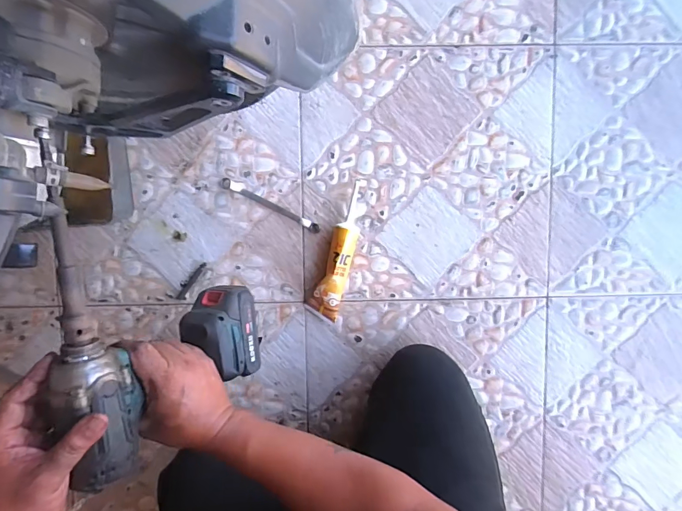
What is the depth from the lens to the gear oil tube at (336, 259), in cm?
64.6
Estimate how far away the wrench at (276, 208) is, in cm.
65.2
